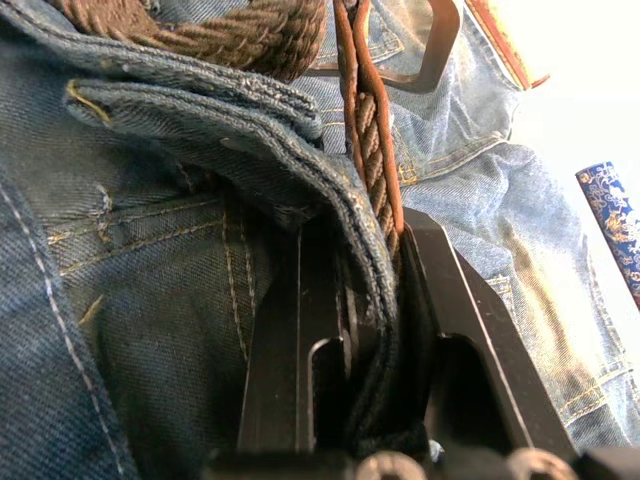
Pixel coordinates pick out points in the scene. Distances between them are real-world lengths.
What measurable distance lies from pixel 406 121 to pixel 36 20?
0.596 ft

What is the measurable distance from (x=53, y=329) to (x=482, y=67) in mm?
431

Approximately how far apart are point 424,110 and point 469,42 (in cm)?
21.9

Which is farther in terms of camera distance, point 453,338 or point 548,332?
point 548,332

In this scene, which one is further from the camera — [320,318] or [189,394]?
[189,394]

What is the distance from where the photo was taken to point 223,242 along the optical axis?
0.104 metres

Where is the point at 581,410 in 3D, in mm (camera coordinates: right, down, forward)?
(162, 110, 239)

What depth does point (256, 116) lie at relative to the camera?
66mm

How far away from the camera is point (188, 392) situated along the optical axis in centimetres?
8.2

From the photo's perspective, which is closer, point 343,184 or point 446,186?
point 343,184

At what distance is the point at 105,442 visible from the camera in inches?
2.74

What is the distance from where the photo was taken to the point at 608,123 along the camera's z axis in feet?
1.719

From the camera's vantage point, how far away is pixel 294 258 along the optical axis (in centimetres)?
7.0

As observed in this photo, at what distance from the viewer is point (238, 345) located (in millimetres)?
94

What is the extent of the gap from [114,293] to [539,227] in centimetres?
33.1

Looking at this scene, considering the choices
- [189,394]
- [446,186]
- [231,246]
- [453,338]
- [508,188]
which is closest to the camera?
[453,338]

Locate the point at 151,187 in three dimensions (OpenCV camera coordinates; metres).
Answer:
(-0.041, -0.011, 0.097)

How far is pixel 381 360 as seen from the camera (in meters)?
0.062

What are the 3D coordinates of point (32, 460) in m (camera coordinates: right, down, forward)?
(-0.046, 0.037, 0.062)

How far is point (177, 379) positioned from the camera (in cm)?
8.2

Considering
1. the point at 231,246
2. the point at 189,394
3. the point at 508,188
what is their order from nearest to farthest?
the point at 189,394 < the point at 231,246 < the point at 508,188
